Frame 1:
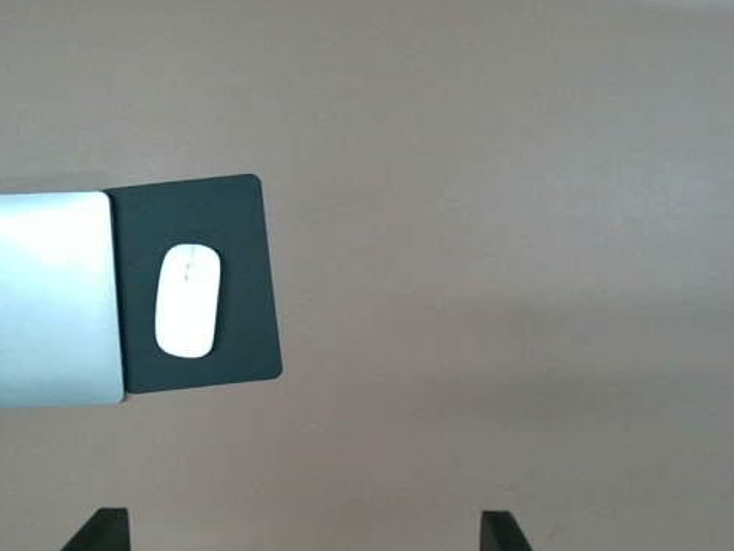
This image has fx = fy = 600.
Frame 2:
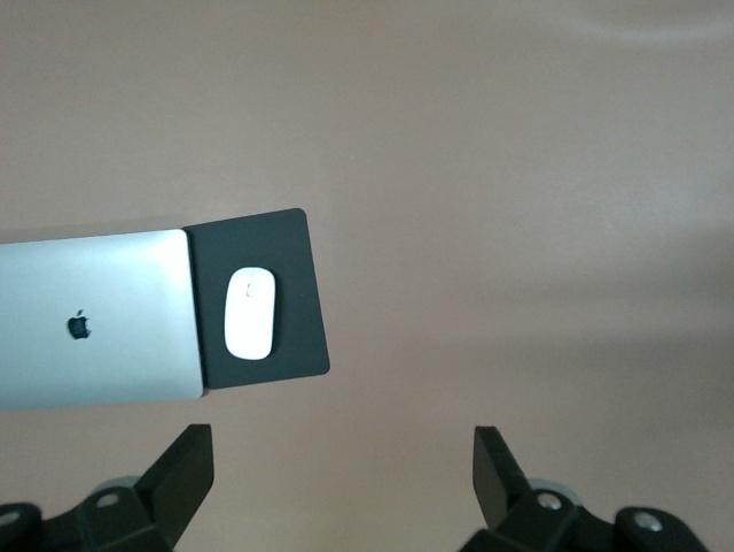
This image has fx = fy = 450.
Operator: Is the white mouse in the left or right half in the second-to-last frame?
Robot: left
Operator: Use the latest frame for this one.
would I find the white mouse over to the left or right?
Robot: left
